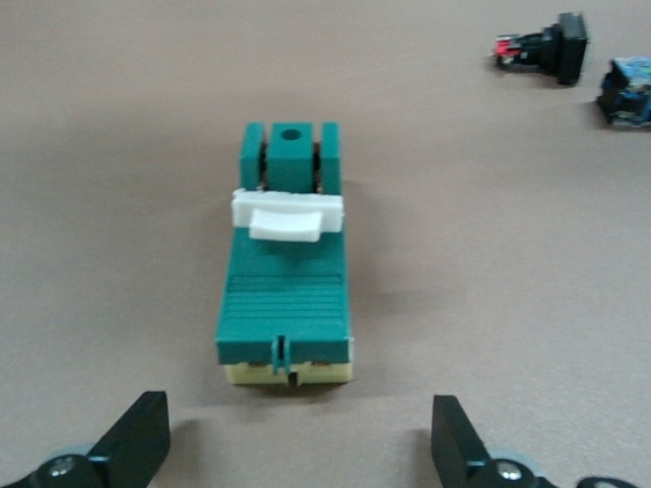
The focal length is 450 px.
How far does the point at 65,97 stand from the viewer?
0.314 m

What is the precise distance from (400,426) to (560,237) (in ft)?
0.413

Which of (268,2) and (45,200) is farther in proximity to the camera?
(268,2)

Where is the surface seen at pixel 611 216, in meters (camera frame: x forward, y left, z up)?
(0.223, -0.144, 0.014)

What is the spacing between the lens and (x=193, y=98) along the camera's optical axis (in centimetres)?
31.1

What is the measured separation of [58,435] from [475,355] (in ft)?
0.494

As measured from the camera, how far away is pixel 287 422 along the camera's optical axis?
15.2 cm

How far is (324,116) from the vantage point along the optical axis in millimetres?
294

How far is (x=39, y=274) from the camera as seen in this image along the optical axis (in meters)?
0.200

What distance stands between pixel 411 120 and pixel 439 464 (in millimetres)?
213

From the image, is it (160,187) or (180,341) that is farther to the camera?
(160,187)

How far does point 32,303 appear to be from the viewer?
7.41 inches

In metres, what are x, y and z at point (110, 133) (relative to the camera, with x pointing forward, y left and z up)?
(0.281, 0.135, 0.069)

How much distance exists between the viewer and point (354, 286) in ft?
0.637

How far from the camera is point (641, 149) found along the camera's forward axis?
265 millimetres

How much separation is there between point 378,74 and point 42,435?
29.9cm

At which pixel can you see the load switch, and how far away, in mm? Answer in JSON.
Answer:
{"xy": [288, 276], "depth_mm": 160}

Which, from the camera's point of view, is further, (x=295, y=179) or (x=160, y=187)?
(x=160, y=187)
